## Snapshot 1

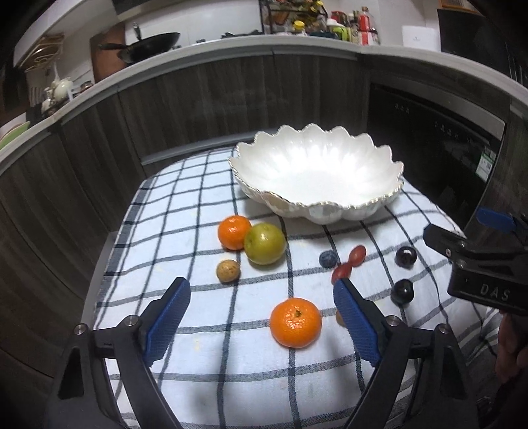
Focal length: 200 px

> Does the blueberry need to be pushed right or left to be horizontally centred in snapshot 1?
Left
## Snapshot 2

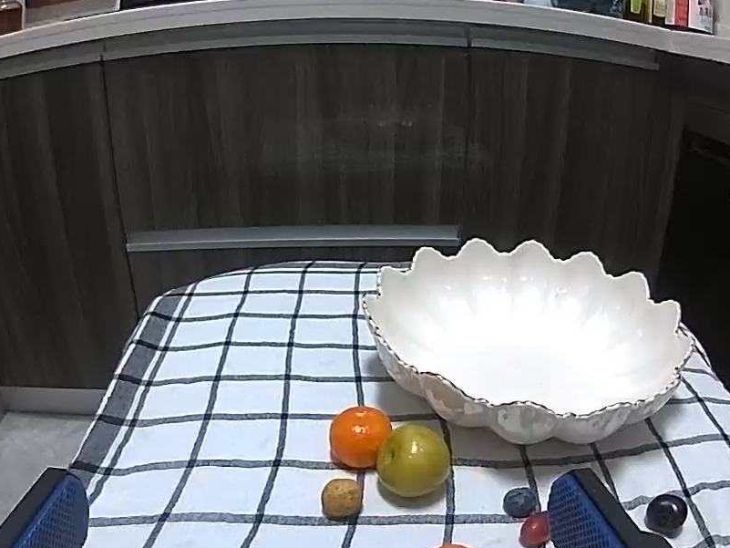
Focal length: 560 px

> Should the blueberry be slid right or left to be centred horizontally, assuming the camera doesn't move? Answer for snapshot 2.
Left
